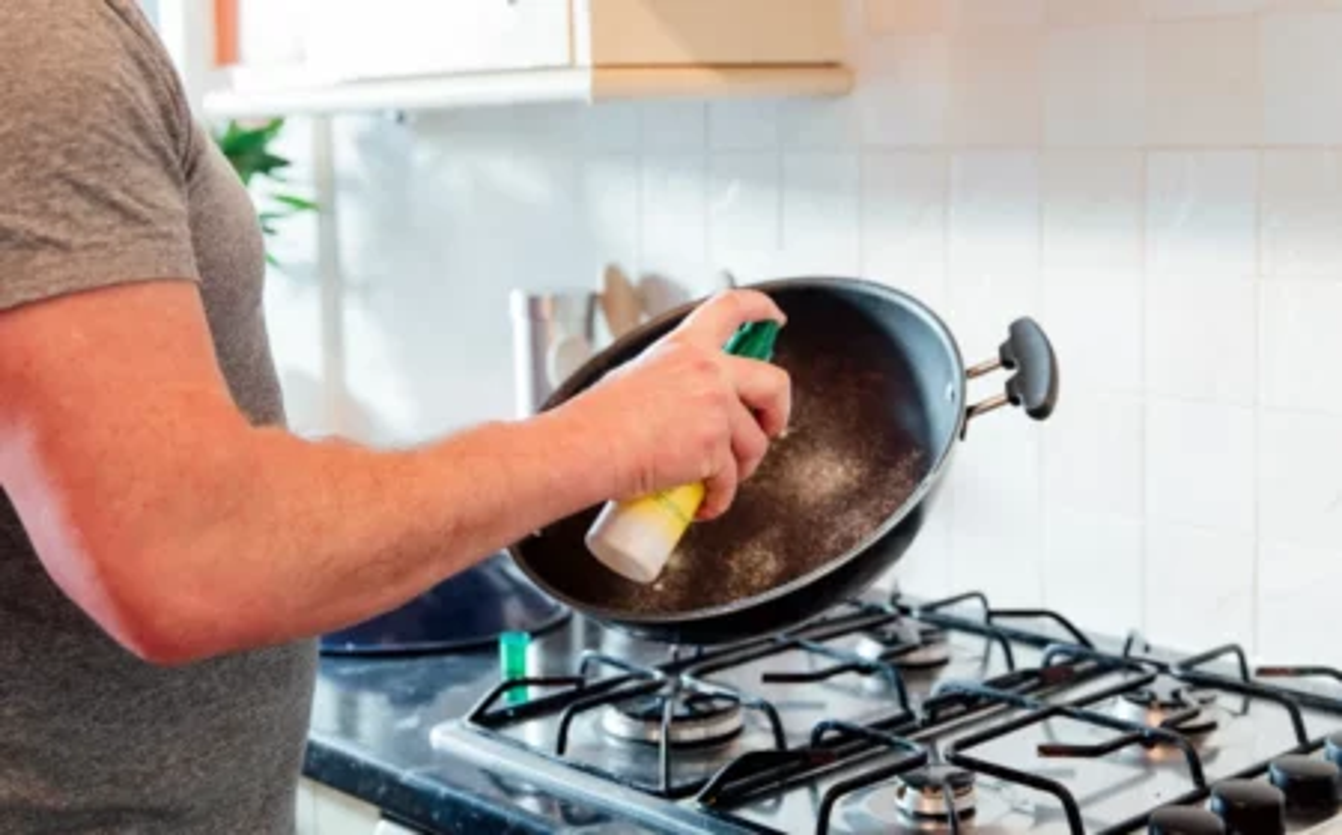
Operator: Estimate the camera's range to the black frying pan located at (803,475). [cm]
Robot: 186 cm.
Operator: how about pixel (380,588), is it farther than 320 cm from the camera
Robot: Nope.
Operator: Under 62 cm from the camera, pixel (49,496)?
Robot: Nope.
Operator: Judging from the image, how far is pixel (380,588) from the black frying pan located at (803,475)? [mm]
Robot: 488 mm.
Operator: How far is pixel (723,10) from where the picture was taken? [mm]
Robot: 2002 mm.
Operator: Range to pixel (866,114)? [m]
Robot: 2.07 m.
